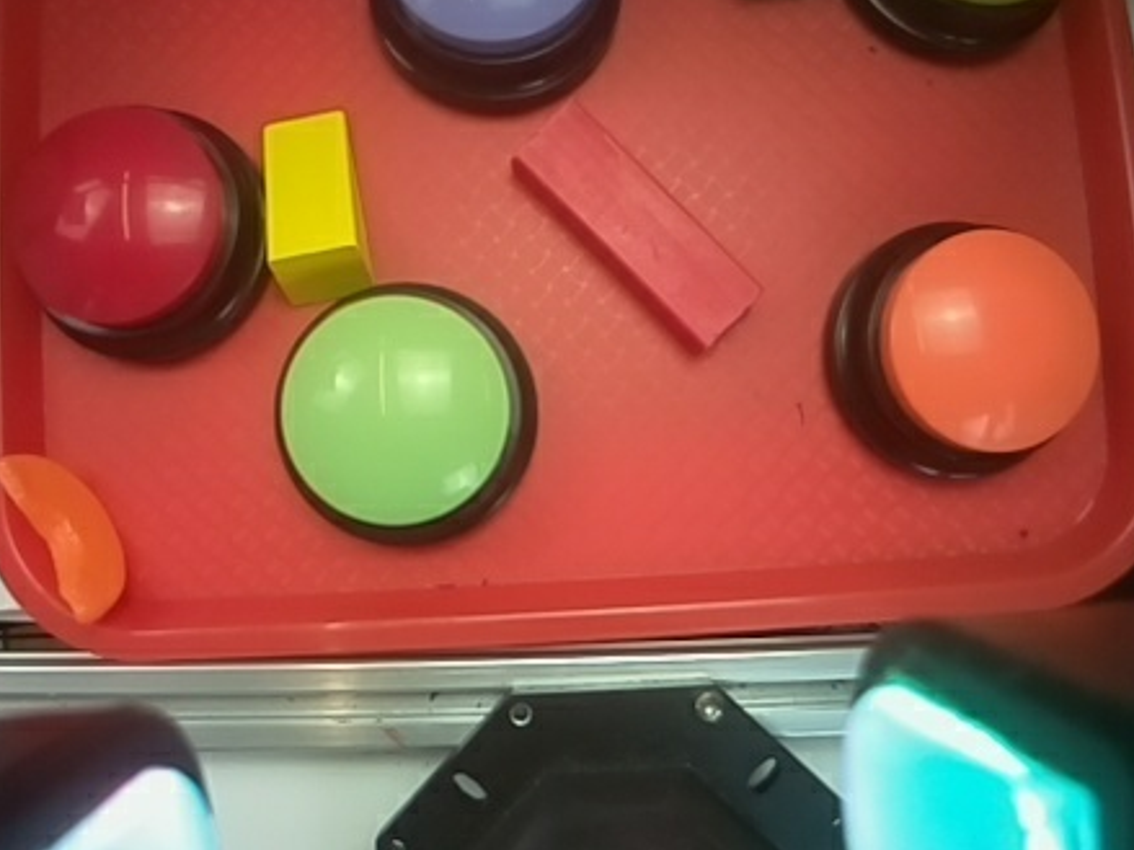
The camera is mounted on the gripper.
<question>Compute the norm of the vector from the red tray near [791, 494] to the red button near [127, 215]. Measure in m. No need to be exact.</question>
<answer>0.23</answer>
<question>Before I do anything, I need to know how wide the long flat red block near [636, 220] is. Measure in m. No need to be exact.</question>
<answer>0.03</answer>
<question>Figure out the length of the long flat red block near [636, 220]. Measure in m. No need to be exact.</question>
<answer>0.09</answer>
